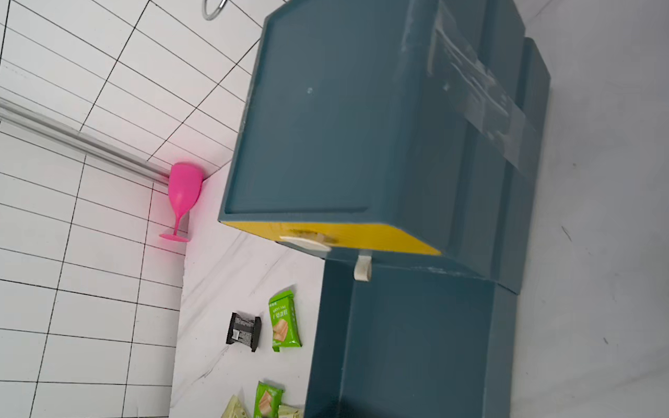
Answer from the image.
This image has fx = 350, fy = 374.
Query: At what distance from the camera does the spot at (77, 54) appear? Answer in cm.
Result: Maybe 54.2 centimeters.
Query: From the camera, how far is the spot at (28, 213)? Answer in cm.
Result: 59.2 centimeters from the camera.
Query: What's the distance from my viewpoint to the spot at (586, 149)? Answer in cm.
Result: It's roughly 37.4 centimeters from the lens.
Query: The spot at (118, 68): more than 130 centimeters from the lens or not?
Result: no
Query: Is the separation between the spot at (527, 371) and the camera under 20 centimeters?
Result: no
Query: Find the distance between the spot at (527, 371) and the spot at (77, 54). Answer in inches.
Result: About 29.1 inches apart.
